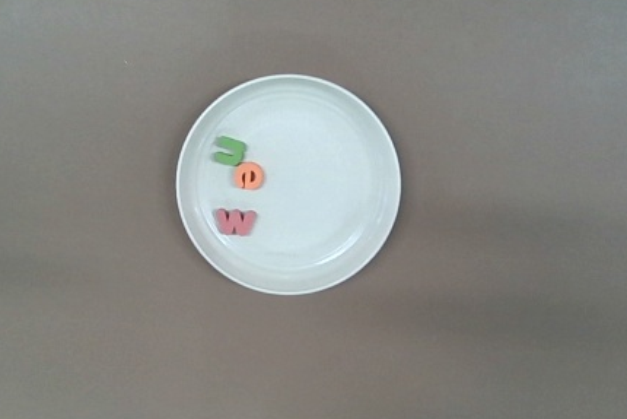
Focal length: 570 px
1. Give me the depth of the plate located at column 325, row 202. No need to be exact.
52cm
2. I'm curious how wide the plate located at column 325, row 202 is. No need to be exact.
20cm
